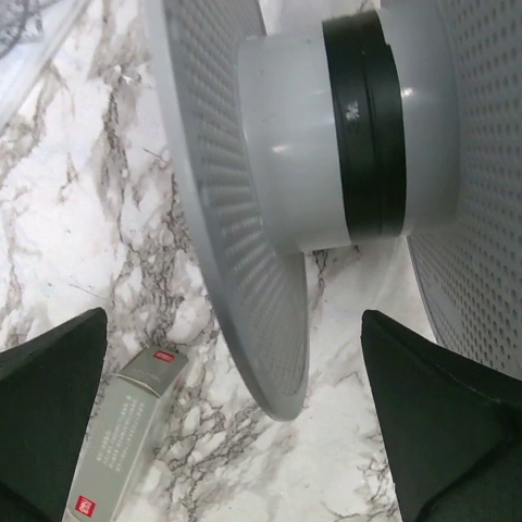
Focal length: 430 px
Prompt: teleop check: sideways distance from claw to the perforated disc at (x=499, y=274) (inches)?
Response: Probably 2.7 in to the right.

